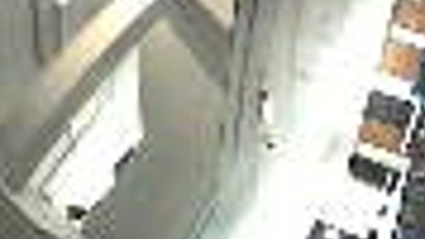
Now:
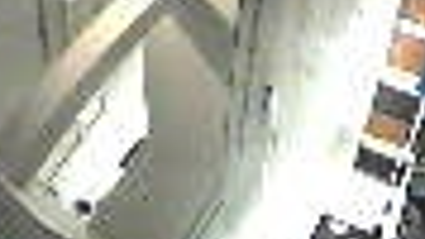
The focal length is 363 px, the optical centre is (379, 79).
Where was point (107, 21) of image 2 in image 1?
[102, 24]
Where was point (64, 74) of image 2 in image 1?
[59, 77]
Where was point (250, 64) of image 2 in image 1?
[245, 69]
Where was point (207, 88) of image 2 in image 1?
[203, 92]
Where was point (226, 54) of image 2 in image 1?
[221, 59]
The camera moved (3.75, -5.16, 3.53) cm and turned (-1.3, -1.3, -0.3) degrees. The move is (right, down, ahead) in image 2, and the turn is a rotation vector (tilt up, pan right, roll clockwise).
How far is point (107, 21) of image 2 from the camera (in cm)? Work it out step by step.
In image 1: (102, 24)
Lens distortion: too large to triangulate
Depth ≈ 313.9 cm
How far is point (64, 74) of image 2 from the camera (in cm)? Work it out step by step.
In image 1: (59, 77)
Lens distortion: too large to triangulate
Depth ≈ 271.4 cm
